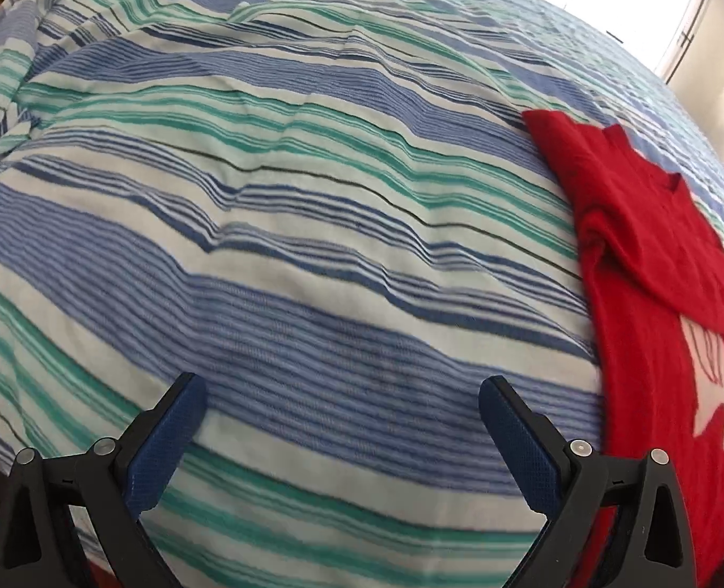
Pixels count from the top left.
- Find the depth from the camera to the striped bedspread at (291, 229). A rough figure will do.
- 14 centimetres
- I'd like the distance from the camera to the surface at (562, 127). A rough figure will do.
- 19 centimetres
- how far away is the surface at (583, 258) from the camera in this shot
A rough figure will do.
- 16 centimetres
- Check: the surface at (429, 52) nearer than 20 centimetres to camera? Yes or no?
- No
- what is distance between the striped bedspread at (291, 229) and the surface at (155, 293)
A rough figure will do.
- 6 centimetres
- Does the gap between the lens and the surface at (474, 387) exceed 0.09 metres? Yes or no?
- Yes
